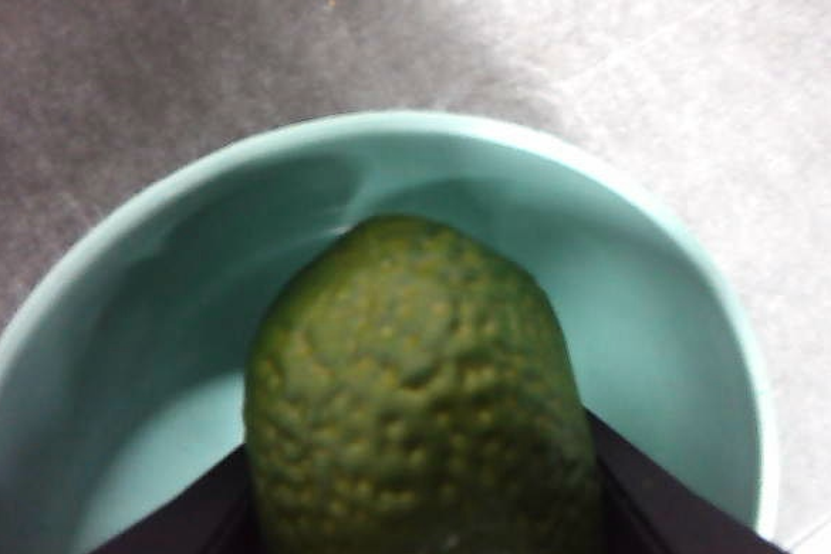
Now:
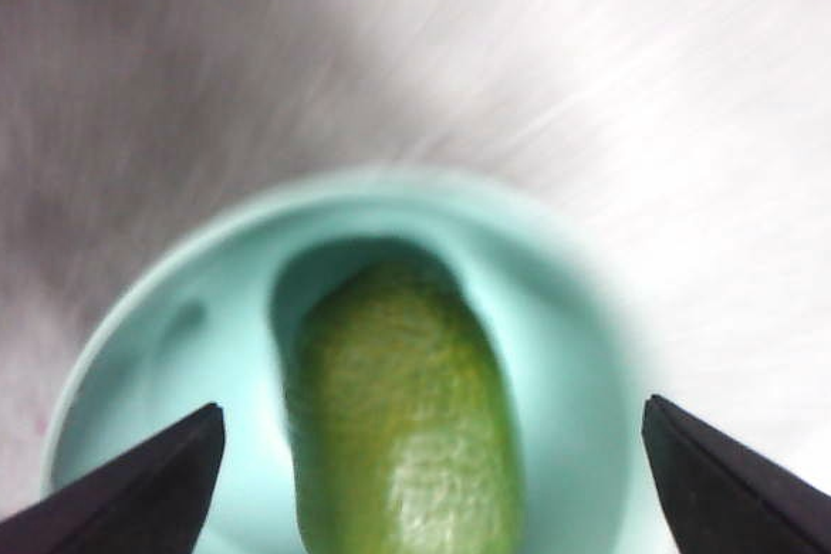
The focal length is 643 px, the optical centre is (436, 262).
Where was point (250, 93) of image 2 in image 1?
[249, 7]
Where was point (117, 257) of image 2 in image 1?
[74, 216]
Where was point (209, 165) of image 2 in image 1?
[194, 100]
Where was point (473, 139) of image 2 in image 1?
[527, 80]
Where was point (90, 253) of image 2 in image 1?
[39, 209]
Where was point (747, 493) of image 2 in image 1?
on the gripper
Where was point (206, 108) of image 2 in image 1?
[191, 25]
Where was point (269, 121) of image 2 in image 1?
[272, 45]
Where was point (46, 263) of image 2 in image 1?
out of view
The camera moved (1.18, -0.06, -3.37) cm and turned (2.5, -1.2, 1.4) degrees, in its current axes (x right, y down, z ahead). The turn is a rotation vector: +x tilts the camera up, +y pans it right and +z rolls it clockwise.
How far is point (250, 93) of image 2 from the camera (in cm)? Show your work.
Match in image 1: (249, 7)
Lens distortion: small
With the camera's turn undone = (249, 7) rotated by (-2.5, 1.2, -1.4) degrees = (261, 45)
Disparity in y = 45 − 93 = -48 px
Pixels from centre = 45 − 262 = -217 px
Depth = (focal length × move down − pixels from centre × move ahead) / disparity = (643 × (-0.06) − (-217) × (-3.37)) / (-48) = (-38.58 − 731.29) / (-48) = -769.87 / (-48) = 16.0 cm
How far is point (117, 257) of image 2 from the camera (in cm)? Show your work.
Match in image 1: (74, 216)
Lens distortion: small
With the camera's turn undone = (74, 216) rotated by (-2.5, 1.2, -1.4) degrees = (92, 253)
Disparity in x = 92 − 117 = -25 px
Pixels from centre = 92 − 436 = -344 px
Depth = (focal length × move right − pixels from centre × move ahead) / disparity = (643 × 1.18 − (-344) × (-3.37)) / (-25) = (758.74 − 1159.28) / (-25) = -400.54 / (-25) = 16.0 cm
